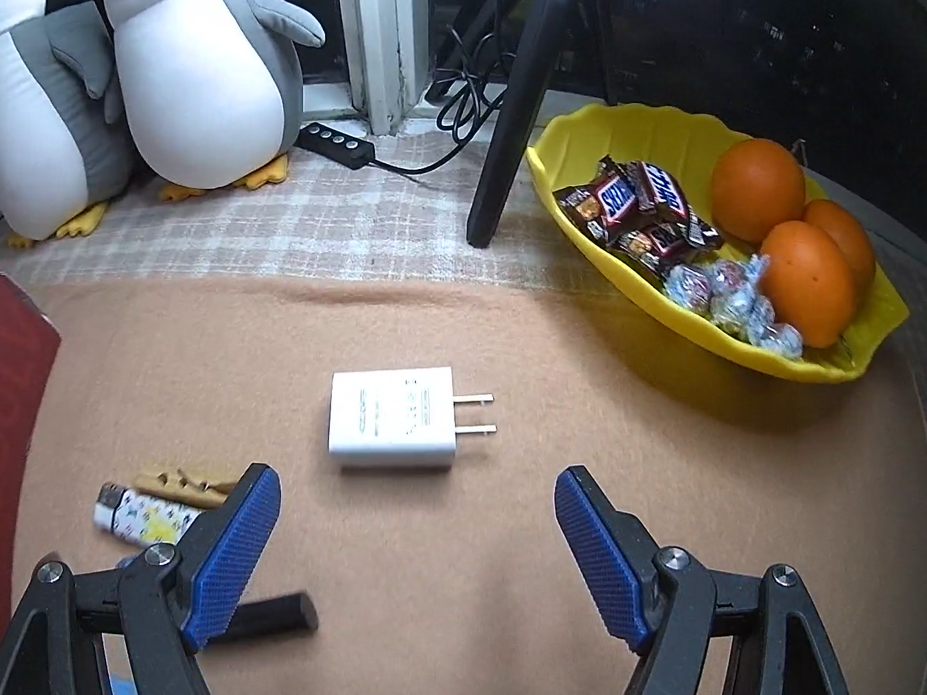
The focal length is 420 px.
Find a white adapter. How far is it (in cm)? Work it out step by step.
Position in the image: (388, 417)
Endpoints: (412, 369), (412, 466)
Size in the image = 466 - 369 = 97 px
Physical size ≈ 3.7 cm
Depth = focal length · physical size / size in the image = 420 · 3.7 / 97 = 16.0 cm
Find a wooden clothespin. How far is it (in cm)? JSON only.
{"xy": [172, 485], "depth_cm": 15.2}
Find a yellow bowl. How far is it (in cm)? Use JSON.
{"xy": [681, 142], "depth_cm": 23.2}
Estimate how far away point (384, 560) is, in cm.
14.9
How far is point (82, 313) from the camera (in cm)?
21.7
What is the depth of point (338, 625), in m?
0.136
